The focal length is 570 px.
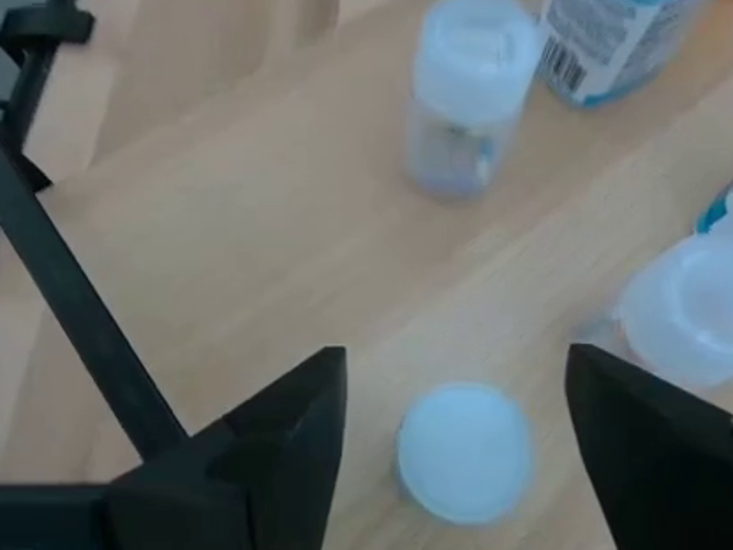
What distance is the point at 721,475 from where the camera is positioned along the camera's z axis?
0.06 m

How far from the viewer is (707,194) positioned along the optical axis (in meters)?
0.19

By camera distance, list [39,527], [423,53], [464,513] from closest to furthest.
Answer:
[39,527] → [464,513] → [423,53]

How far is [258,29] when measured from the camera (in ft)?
1.29

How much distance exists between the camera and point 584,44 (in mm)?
179

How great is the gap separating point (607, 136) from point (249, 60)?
0.27m

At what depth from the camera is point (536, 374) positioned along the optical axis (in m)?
0.17

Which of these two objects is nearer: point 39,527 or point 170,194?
point 39,527

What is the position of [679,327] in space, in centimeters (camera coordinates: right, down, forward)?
(6.7, 1.1, 11.7)

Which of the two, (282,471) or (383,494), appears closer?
(282,471)

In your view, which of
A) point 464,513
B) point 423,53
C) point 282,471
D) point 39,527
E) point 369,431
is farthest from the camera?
point 369,431

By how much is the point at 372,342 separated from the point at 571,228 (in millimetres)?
76

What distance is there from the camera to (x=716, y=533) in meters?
0.06

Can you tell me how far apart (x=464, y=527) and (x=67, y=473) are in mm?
232

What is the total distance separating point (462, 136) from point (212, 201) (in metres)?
0.09

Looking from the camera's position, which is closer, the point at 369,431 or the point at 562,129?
the point at 369,431

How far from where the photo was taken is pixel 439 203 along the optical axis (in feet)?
0.62

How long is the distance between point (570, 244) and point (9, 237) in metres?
0.16

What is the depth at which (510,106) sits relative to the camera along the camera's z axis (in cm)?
14.2

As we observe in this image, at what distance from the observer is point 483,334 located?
172 mm

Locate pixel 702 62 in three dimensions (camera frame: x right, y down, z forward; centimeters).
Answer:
(12.9, -8.1, 20.8)

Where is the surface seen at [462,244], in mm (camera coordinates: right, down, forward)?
(31, -10, 183)

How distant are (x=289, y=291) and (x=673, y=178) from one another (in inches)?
5.38
